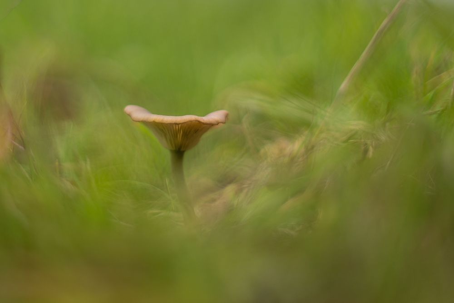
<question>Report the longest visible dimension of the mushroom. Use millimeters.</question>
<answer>40</answer>
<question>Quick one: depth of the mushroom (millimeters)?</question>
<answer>255</answer>
